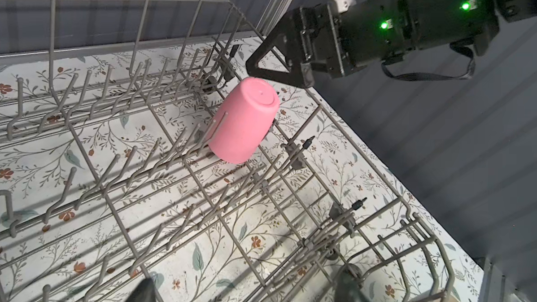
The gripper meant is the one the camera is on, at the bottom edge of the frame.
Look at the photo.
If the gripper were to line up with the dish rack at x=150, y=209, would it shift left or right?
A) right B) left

B)

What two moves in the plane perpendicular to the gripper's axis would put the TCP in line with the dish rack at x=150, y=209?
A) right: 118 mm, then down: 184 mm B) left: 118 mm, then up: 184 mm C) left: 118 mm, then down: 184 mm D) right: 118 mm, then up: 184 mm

C)

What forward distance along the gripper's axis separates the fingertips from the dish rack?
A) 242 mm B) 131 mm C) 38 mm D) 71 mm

A)

